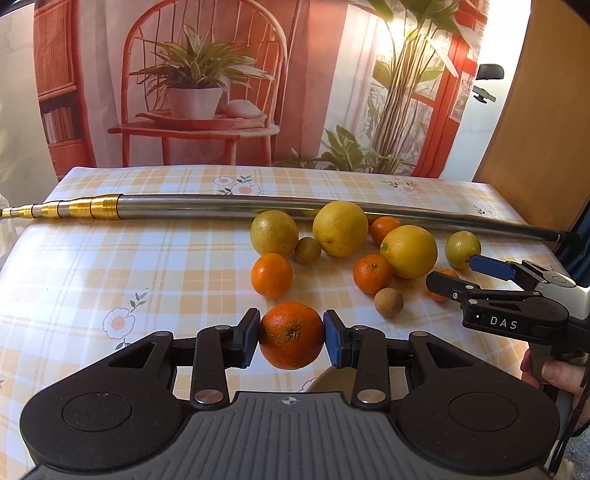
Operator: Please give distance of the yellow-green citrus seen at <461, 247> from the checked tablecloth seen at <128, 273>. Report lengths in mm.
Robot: 360 mm or so.
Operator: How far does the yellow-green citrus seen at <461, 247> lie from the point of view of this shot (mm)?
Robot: The camera is 278 mm from the yellow-green citrus seen at <461, 247>.
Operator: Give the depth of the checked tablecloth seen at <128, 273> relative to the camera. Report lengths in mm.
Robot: The depth is 236 mm.
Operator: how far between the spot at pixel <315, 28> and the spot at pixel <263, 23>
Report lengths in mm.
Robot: Looks like 117 mm.
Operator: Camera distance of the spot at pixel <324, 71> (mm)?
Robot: Its depth is about 546 mm.
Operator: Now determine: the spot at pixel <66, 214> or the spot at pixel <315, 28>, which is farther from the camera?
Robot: Farther: the spot at pixel <315, 28>
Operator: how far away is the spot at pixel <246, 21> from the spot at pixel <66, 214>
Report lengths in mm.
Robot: Best guess: 523 mm.
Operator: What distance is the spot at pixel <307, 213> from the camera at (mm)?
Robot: 304 mm from the camera.
